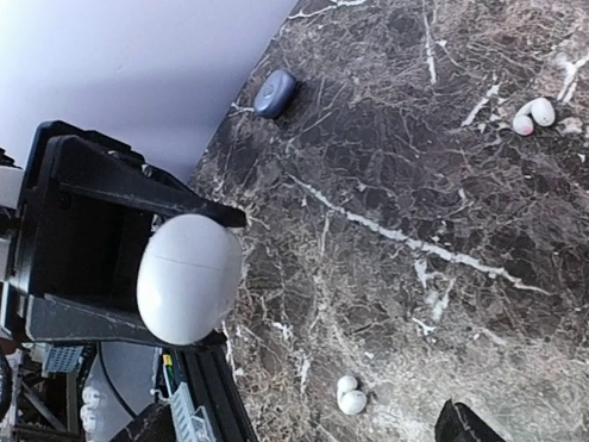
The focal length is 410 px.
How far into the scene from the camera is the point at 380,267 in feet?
0.921

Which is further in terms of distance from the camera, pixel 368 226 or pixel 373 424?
pixel 368 226

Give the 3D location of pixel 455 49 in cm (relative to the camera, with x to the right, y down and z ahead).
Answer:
(12.7, -13.6, 28.7)

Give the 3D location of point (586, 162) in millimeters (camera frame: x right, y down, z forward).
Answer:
(160, -32, 183)

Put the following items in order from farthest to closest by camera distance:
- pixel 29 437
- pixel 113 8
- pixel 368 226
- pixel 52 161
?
pixel 29 437, pixel 113 8, pixel 368 226, pixel 52 161

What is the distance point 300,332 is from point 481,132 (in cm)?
20.5

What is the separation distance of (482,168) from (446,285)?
3.04 inches

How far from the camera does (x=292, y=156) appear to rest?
1.379 ft

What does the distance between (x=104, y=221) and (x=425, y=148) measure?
0.219 m

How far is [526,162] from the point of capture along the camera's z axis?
21.4 centimetres

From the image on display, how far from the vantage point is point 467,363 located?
0.672 feet

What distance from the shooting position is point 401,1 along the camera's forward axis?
363mm

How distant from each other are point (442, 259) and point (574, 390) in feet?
0.378

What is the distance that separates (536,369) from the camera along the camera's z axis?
0.172 metres

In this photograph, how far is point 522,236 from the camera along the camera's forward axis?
204mm

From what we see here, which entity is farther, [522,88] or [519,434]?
[522,88]

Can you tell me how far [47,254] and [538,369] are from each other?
0.234 meters

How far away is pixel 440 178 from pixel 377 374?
0.137m

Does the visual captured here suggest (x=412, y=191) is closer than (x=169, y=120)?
Yes

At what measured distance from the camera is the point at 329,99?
0.405 m

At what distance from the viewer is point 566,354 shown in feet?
0.533

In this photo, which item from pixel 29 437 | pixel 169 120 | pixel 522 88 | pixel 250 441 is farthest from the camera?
pixel 29 437

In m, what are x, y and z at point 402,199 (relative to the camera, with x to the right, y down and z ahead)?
(0.077, -0.015, 0.285)
